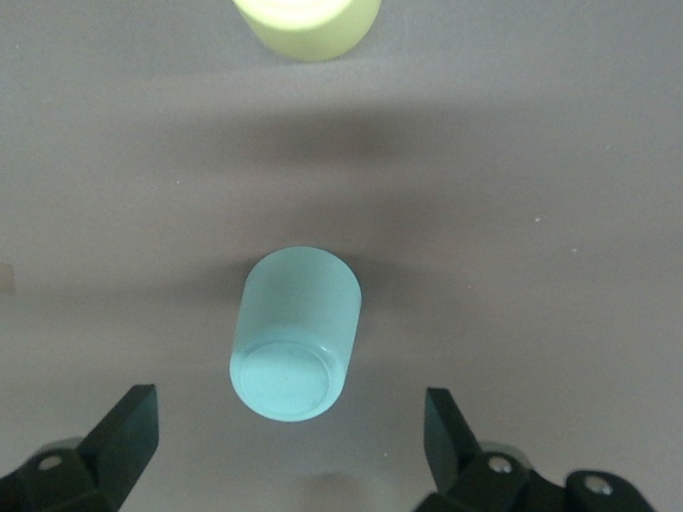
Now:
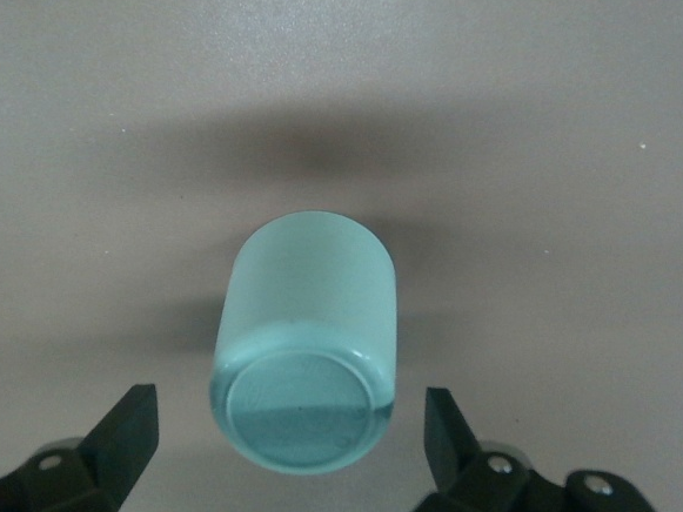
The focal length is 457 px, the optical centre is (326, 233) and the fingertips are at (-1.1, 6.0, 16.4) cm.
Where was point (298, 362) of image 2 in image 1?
[287, 350]
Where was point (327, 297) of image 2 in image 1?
[308, 312]
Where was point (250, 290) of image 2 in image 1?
[258, 302]
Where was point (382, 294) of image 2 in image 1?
[347, 311]
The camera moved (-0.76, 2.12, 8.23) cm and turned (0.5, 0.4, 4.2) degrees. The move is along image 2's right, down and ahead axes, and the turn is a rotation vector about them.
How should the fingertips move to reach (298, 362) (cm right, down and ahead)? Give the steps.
In image 1: (287, 350)
Lens distortion: small
Corrected for the turn = (287, 350) rotated by (-0.5, -0.4, -4.2) degrees = (293, 357)
Shift in x = 293 - 298 = -5 px, too small to triangulate
Estimated depth ≈ 12.8 cm
Right of the camera = (x - centre x) · depth / focal length = (298 - 326) · 12.8 / 457 = -0.8 cm
Down from the camera = (y - centre y) · depth / focal length = (362 - 233) · 12.8 / 457 = 3.6 cm
From the fingertips = (right, down, depth) - fingertips = (-0.8, 3.6, 12.8) - (-1.1, 6.0, 16.4) = (0.3, -2.4, -3.6) cm
If I closed now, would that point be between the fingertips? no
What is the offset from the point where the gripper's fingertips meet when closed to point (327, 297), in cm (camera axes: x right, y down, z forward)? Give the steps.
In image 1: (308, 312)
Lens distortion: small
Corrected for the turn = (308, 312) rotated by (-0.5, -0.4, -4.2) degrees = (311, 317)
Shift in y = 317 - 297 = 20 px
Pixels from centre = 317 - 233 = 84 px
Depth = (focal length · move down - pixels from centre · move ahead) / shift = (457 · 2.12 - 84 · 8.23) / 20 = (968.84 - 691.32) / 20 = 277.52 / 20 = 13.9 cm
Right of the camera = (x - centre x) · depth / focal length = (327 - 326) · 13.9 / 457 = 0.0 cm
Down from the camera = (y - centre y) · depth / focal length = (297 - 233) · 13.9 / 457 = 1.9 cm
From the fingertips = (right, down, depth) - fingertips = (0.0, 1.9, 13.9) - (-1.1, 6.0, 16.4) = (1.1, -4.1, -2.5) cm
If I closed now, would that point be between the fingertips? no
